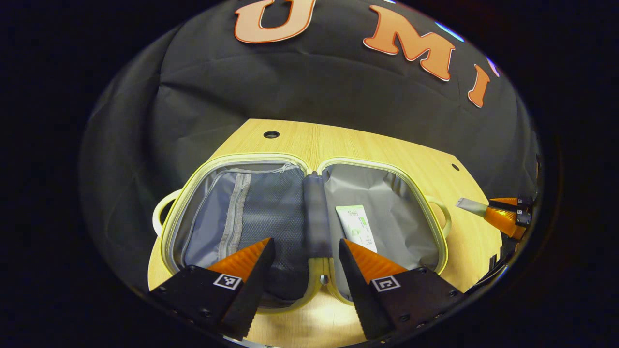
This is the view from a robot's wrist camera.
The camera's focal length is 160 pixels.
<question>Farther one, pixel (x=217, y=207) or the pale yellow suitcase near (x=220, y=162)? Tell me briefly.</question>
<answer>The pale yellow suitcase near (x=220, y=162) is deeper.</answer>
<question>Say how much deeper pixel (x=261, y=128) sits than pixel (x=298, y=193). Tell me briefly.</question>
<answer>It's 29.0 centimetres deeper.</answer>
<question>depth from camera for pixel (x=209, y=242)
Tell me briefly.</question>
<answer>17.8 centimetres from the camera.</answer>
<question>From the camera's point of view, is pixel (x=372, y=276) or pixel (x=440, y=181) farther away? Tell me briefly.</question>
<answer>It's pixel (x=440, y=181).</answer>
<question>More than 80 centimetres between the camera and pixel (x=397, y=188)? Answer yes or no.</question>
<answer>No</answer>
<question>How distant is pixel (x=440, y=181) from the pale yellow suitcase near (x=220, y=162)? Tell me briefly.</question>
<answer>The distance is about 70.0 centimetres.</answer>
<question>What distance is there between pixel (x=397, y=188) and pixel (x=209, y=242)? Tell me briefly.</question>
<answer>Just about 40.3 centimetres.</answer>
